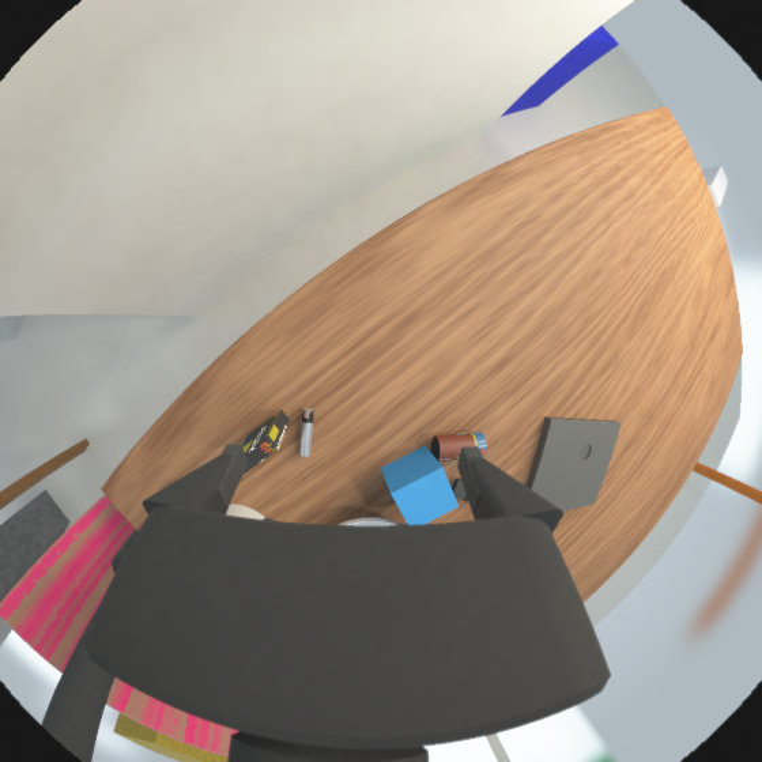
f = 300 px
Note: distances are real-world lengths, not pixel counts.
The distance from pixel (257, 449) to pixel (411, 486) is 13.0 centimeters.
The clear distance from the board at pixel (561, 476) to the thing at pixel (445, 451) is 9.0 centimeters.
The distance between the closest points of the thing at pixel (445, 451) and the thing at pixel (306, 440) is 11.6 centimeters.
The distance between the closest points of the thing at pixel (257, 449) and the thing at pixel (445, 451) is 13.8 centimeters.
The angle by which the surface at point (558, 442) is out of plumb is 90 deg.
